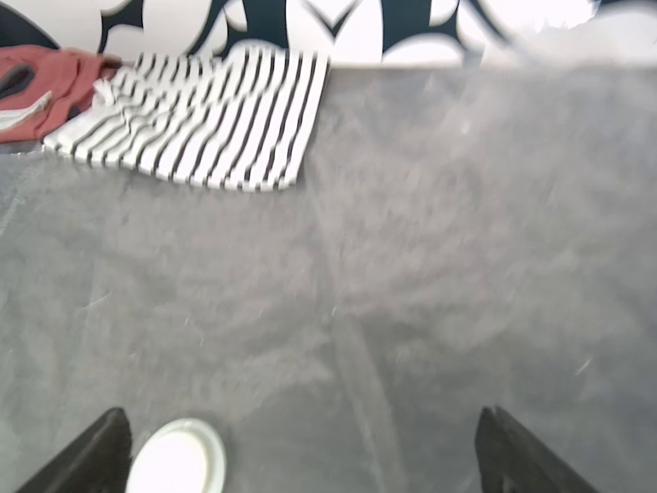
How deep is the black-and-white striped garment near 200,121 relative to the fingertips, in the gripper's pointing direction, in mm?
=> 342 millimetres
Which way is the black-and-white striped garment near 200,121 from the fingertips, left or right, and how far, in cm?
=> Left: 12.9 centimetres
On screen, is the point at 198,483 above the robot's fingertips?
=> No
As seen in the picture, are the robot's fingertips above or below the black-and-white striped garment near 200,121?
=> Below
